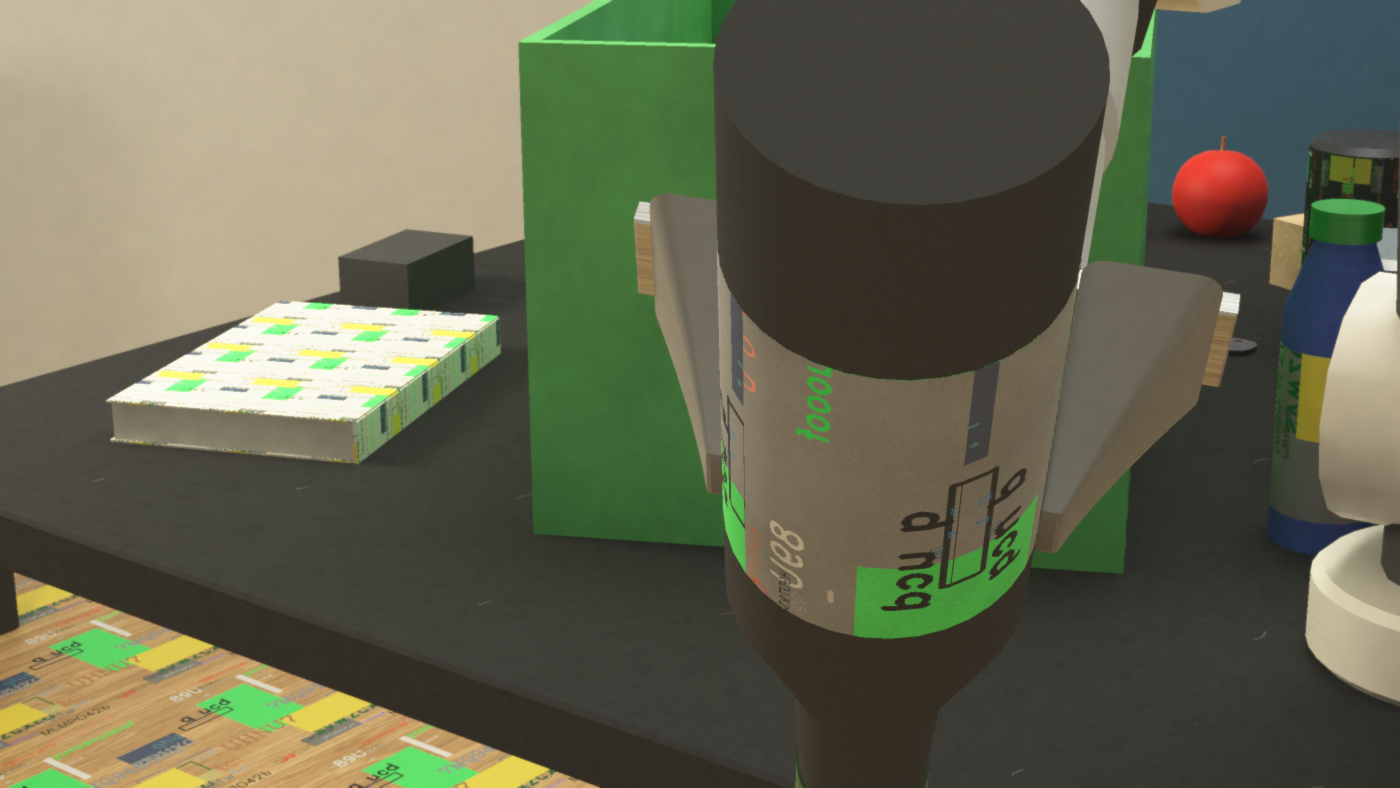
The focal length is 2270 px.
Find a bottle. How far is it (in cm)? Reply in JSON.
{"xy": [893, 343], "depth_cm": 35.0}
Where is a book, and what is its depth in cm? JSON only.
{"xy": [307, 381], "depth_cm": 116.5}
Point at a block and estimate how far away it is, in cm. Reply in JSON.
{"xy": [408, 271], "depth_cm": 135.0}
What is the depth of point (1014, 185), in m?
0.33
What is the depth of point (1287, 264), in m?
1.41
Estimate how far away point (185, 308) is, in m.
3.79
